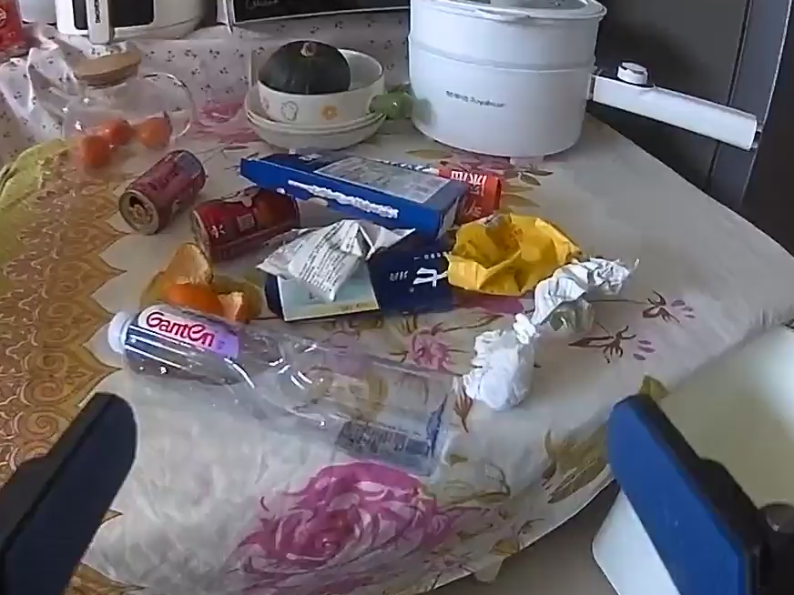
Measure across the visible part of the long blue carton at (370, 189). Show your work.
True size ≈ 17.8 cm
Edge pixels: (245, 159), (456, 211)
Size in pixels = √((456 − 245)² + (211 − 159)²) = 217 px
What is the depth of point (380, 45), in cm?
77.8
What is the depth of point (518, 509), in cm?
36.4
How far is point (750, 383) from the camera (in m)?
0.47
